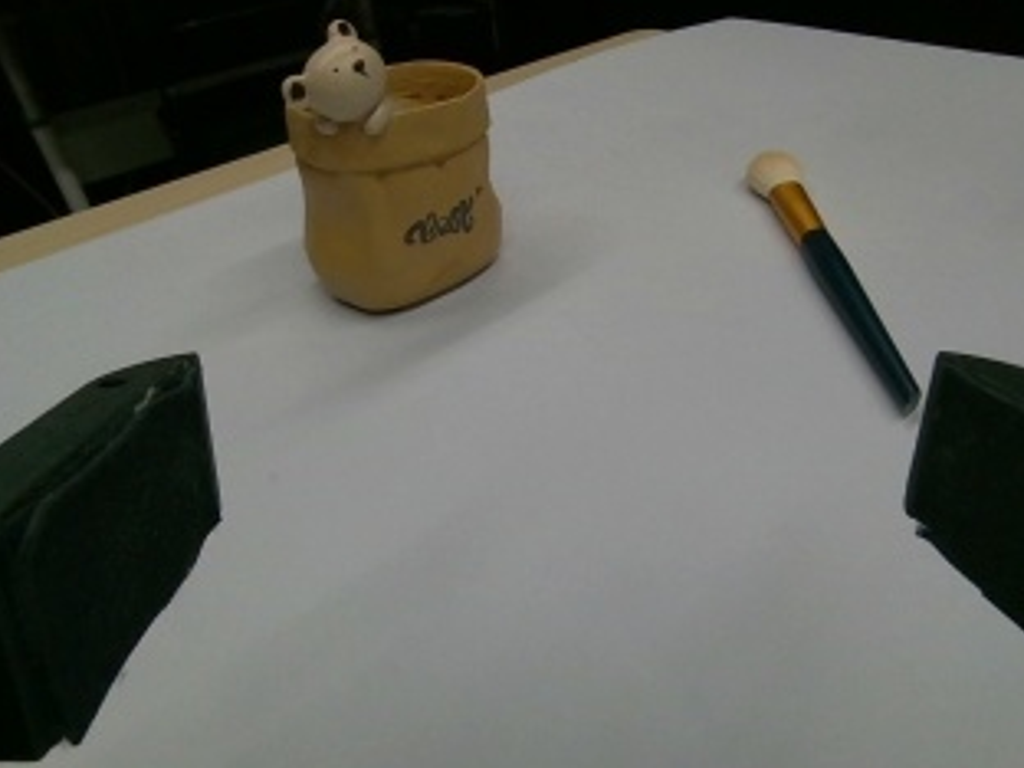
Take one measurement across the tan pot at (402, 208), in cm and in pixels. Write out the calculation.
Physical size ≈ 7.1 cm
Edge pixels: (305, 201), (487, 173)
Size in pixels = √((487 - 305)² + (201 - 173)²) = 184 px
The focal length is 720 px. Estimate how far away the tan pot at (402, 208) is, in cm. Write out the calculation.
Depth = focal length × physical size / size in pixels = 720 × 7.1 / 184 = 27.8 cm
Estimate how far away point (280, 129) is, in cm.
112.1
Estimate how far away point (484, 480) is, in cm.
21.4
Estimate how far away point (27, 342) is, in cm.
29.1
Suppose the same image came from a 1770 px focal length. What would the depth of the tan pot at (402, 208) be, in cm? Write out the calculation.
Depth = focal length × physical size / size in pixels = 1770 × 7.1 / 184 = 68.3 cm
